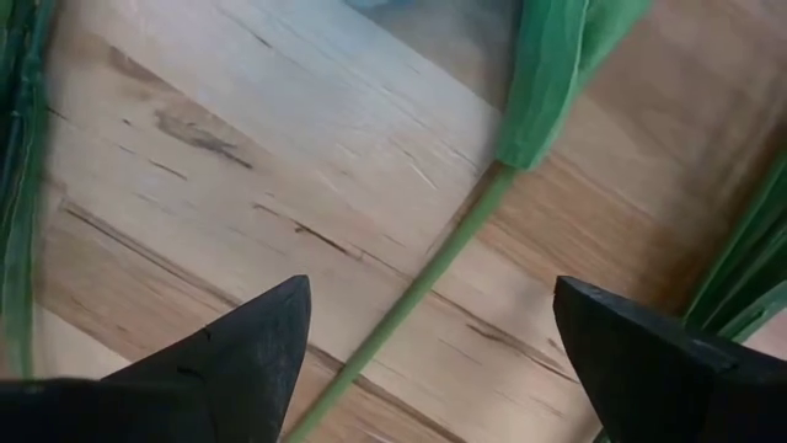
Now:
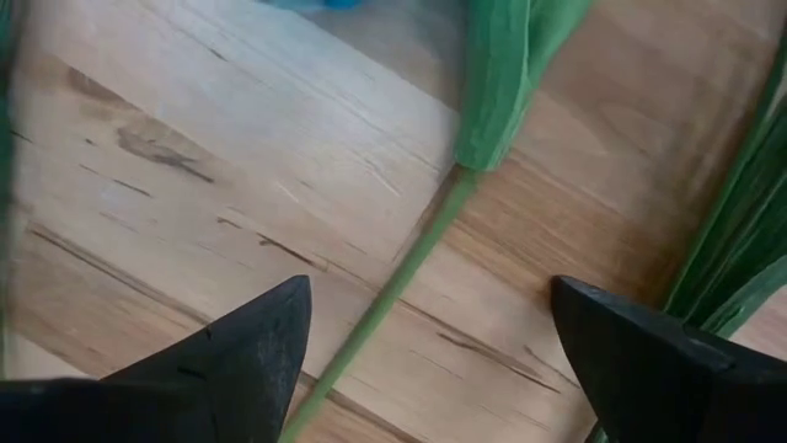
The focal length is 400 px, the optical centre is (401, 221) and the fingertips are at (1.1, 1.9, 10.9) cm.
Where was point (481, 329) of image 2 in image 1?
[508, 321]
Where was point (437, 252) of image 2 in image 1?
[470, 247]
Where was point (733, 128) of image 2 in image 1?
[766, 137]
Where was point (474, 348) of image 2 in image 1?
[501, 340]
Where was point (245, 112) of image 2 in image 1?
[288, 100]
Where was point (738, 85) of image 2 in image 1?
[774, 96]
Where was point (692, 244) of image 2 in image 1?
[721, 249]
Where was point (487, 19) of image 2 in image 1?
[541, 23]
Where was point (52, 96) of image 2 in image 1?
[91, 75]
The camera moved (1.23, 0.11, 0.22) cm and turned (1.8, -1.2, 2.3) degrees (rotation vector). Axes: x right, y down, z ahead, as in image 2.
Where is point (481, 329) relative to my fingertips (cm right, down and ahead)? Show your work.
Same point in image 1: (508, 321)
Lens distortion: small
Corrected for the turn = (508, 321) rotated by (-1.8, 1.2, -2.3) degrees = (522, 330)
Disparity in x = 522 - 481 = 41 px
Pixels from centre = 522 - 401 = 121 px
Depth = (focal length × move right - pixels from centre × move ahead) / disparity = (400 × 1.23 - 121 × 0.22) / 41 = (492 - 26.62) / 41 = 465.38 / 41 = 11.4 cm
Right of the camera = (x - centre x) × depth / focal length = (481 - 401) × 11.4 / 400 = 2.3 cm
Down from the camera = (y - centre y) × depth / focal length = (329 - 221) × 11.4 / 400 = 3.1 cm
From the fingertips = (right, down, depth) - fingertips = (2.3, 3.1, 11.4) - (1.1, 1.9, 10.9) = (1.2, 1.2, 0.5) cm
Between the fingers? maybe
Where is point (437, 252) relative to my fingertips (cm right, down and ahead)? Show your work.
Same point in image 1: (470, 247)
Lens distortion: small
Corrected for the turn = (470, 247) rotated by (-1.8, 1.2, -2.3) degrees = (480, 257)
Disparity in x = 480 - 437 = 43 px
Pixels from centre = 480 - 401 = 79 px
Depth = (focal length × move right - pixels from centre × move ahead) / disparity = (400 × 1.23 - 79 × 0.22) / 43 = (492 - 17.38) / 43 = 474.62 / 43 = 11.0 cm
Right of the camera = (x - centre x) × depth / focal length = (437 - 401) × 11.0 / 400 = 1.0 cm
Down from the camera = (y - centre y) × depth / focal length = (252 - 221) × 11.0 / 400 = 0.9 cm
From the fingertips = (right, down, depth) - fingertips = (1.0, 0.9, 11.0) - (1.1, 1.9, 10.9) = (-0.1, -1.0, 0.1) cm
Between the fingers? yes
